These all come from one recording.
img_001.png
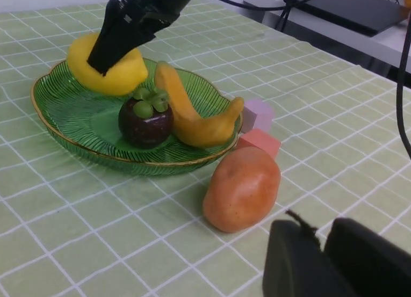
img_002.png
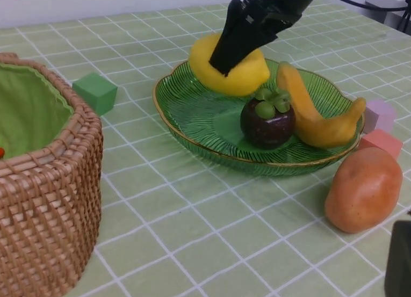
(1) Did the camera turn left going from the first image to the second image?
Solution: yes
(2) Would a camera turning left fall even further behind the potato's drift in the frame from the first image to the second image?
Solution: yes
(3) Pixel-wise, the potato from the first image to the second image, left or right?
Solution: right
